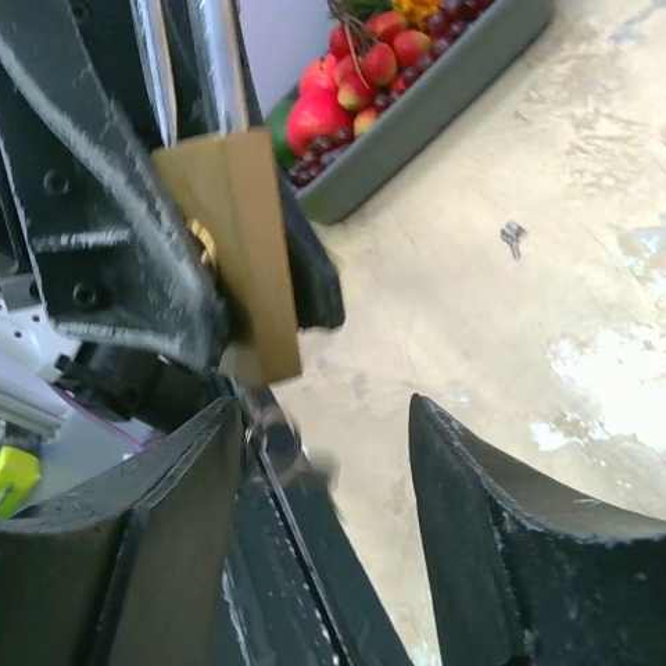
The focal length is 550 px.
When rendering a z-buffer whose values increase with distance from the camera, which has the larger value, the padlock near (x=240, y=236) or the blurred key near (x=290, y=465)? Answer: the blurred key
Taking the top-left corner as the origin, which would have the maximum y pixel coordinate, the blurred key near (x=290, y=465) or the padlock near (x=240, y=236)? Answer: the blurred key
